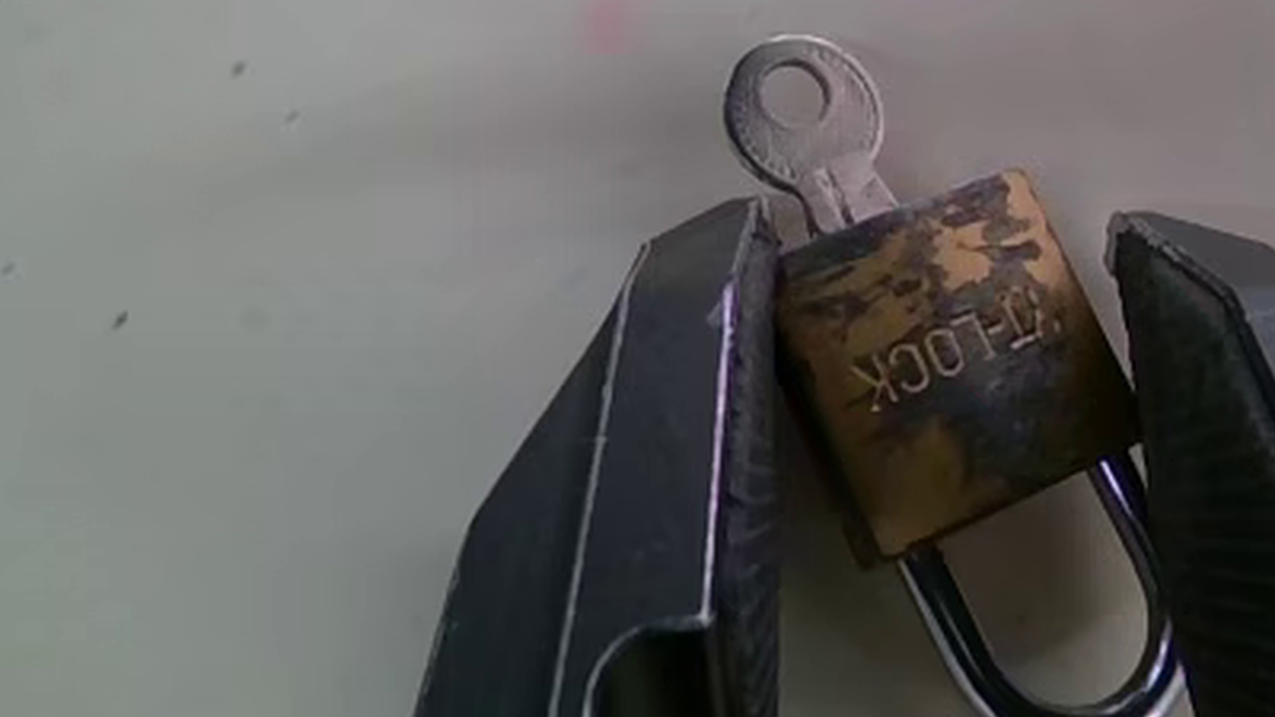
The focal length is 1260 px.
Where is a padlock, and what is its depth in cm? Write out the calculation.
Pixel: (957, 383)
Edge pixels: (816, 448), (1101, 329)
Size in pixels = sqrt((1101 - 816)**2 + (448 - 329)**2) = 309 px
Real size ~ 2.3 cm
Distance = focal length * real size / size in pixels = 1260 * 2.3 / 309 = 9.4 cm
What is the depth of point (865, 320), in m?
0.09
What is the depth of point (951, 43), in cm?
11.9
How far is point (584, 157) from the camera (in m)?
0.11
